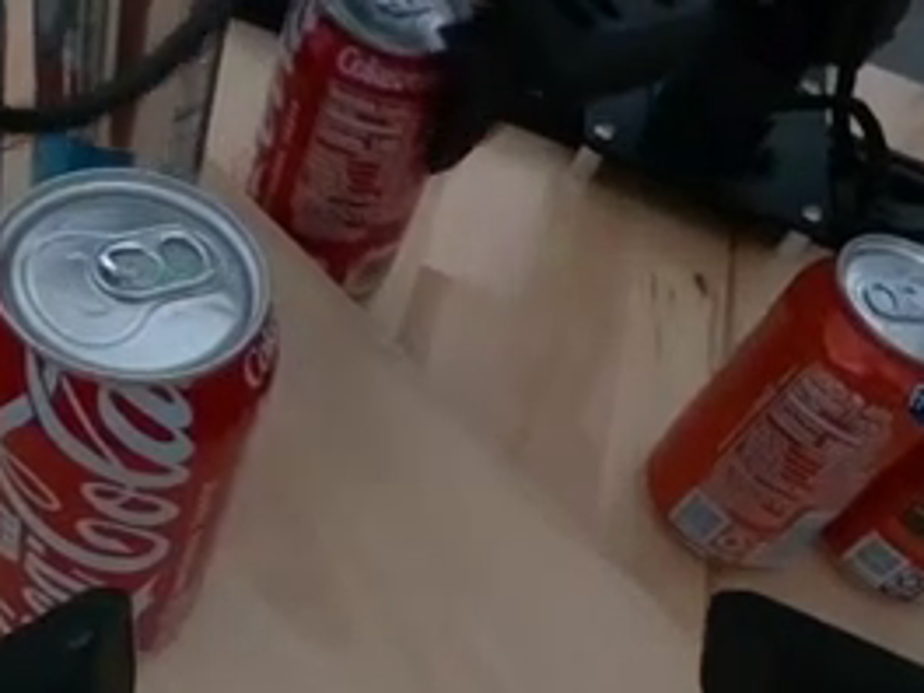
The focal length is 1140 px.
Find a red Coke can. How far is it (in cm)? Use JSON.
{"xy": [337, 176], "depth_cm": 39.2}
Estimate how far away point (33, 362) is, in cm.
20.9
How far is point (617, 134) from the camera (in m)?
0.537
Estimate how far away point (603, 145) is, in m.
0.536
